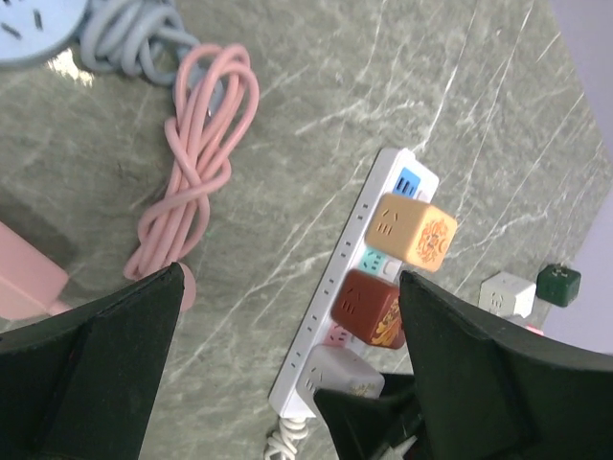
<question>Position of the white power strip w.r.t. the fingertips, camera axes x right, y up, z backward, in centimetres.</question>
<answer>(2.3, -5.0, -24.0)</answer>
